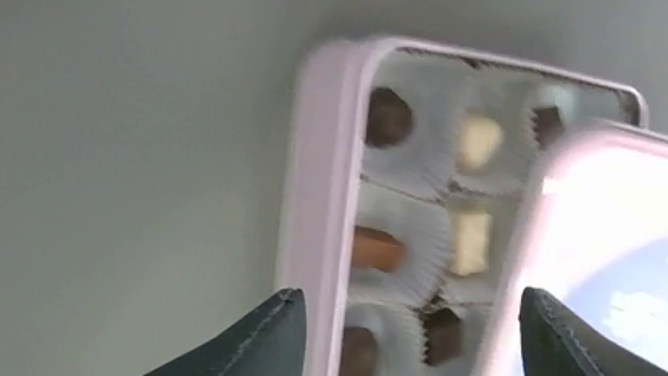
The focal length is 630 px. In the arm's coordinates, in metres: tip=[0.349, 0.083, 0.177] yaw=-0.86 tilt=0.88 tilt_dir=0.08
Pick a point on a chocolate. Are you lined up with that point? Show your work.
Chocolate: at (389, 120)
Spot straight below the gripper: (204, 207)
Gap right in the picture ≈ 0.093 m
Gap up in the picture ≈ 0.036 m
Picture right, in the arm's axes = (cos(yaw), sin(yaw)) = (cos(-0.86), sin(-0.86)) = (0.652, -0.758)
Picture up, in the arm's axes = (-sin(yaw), cos(yaw)) = (0.758, 0.652)
Move = gap right · picture right + gap up · picture up = 0.093 · (0.652, -0.758) + 0.036 · (0.758, 0.652) = (0.088, -0.047) m
Target = tip + move = (0.349, 0.083) + (0.088, -0.047) = (0.437, 0.036) m
Length of the move = √(0.088² + (-0.047)²) = 0.100 m
Lined up (within 0.02 m)? 0.100 ≥ 0.02, so no
